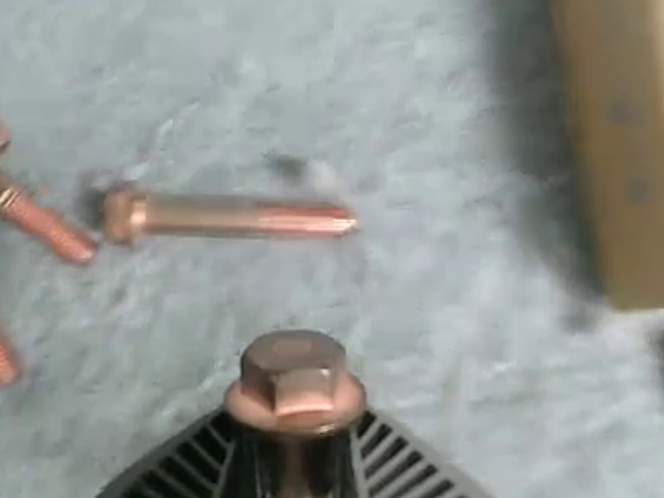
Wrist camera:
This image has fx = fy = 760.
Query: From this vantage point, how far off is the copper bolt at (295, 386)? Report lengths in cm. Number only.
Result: 11
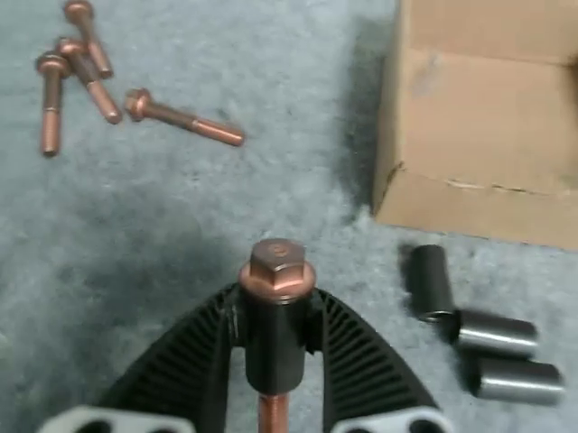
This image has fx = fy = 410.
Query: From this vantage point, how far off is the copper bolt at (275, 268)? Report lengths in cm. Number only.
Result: 11
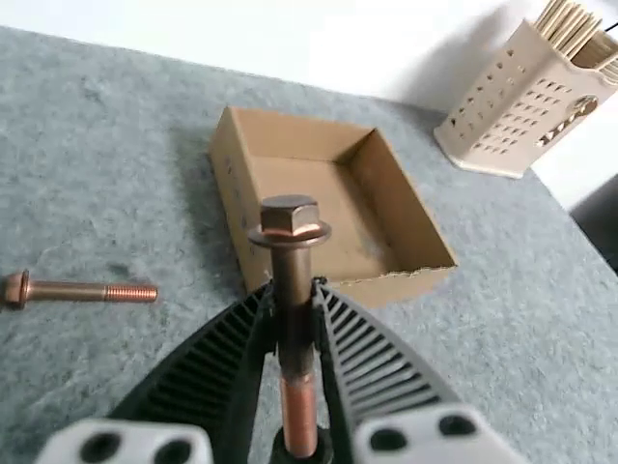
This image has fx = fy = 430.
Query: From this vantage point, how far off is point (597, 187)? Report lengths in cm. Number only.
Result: 98
